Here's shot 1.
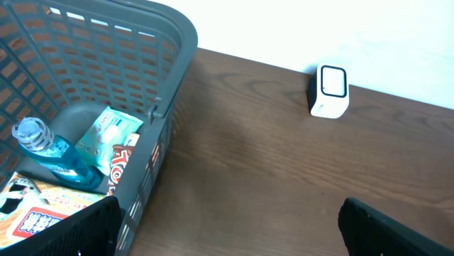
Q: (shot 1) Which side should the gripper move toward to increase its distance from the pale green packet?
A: right
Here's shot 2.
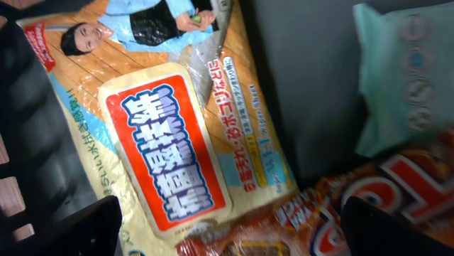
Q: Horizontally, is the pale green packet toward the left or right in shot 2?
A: right
